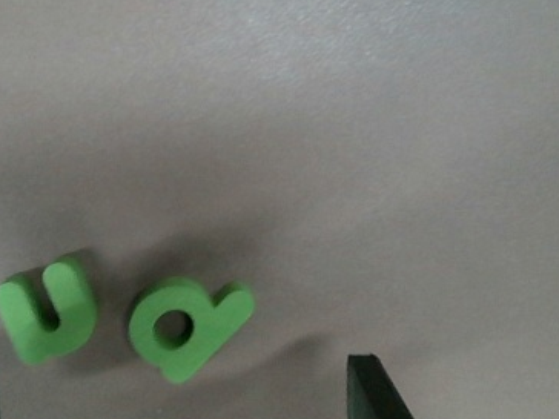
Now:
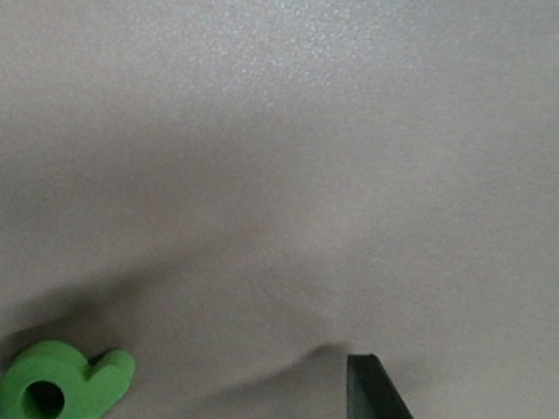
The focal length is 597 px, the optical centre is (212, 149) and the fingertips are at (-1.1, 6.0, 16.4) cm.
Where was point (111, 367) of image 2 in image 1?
[237, 293]
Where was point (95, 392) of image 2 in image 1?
[223, 316]
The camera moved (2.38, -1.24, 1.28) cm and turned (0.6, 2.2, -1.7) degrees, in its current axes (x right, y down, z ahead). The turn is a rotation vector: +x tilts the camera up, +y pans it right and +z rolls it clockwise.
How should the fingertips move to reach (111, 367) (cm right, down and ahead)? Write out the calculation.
Match in image 1: (237, 293)
Lens distortion: small
With the camera's turn undone = (237, 293) rotated by (-0.6, -2.2, 1.7) degrees = (210, 300)
Parallax in x = 210 - 111 = 99 px
Pixels from centre = 210 - 212 = -2 px
Depth = (focal length * move right - pixels from centre * move ahead) / parallax = (597 * 2.38 - (-2) * 1.28) / 99 = (1420.86 - (-2.56)) / 99 = 1423.42 / 99 = 14.4 cm
Right of the camera = (x - centre x) * depth / focal length = (111 - 212) * 14.4 / 597 = -2.4 cm
Down from the camera = (y - centre y) * depth / focal length = (367 - 149) * 14.4 / 597 = 5.3 cm
Offset = (right, down, depth) - fingertips = (-2.4, 5.3, 14.4) - (-1.1, 6.0, 16.4) = (-1.3, -0.7, -2.0) cm
Between the fingers? yes
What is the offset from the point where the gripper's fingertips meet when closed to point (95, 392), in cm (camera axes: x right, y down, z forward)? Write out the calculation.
Match in image 1: (223, 316)
Lens distortion: small
With the camera's turn undone = (223, 316) rotated by (-0.6, -2.2, 1.7) degrees = (195, 323)
Parallax in x = 195 - 95 = 100 px
Pixels from centre = 195 - 212 = -17 px
Depth = (focal length * move right - pixels from centre * move ahead) / parallax = (597 * 2.38 - (-17) * 1.28) / 100 = (1420.86 - (-21.76)) / 100 = 1442.62 / 100 = 14.4 cm
Right of the camera = (x - centre x) * depth / focal length = (95 - 212) * 14.4 / 597 = -2.8 cm
Down from the camera = (y - centre y) * depth / focal length = (392 - 149) * 14.4 / 597 = 5.9 cm
Offset = (right, down, depth) - fingertips = (-2.8, 5.9, 14.4) - (-1.1, 6.0, 16.4) = (-1.7, -0.1, -2.0) cm
Between the fingers? yes
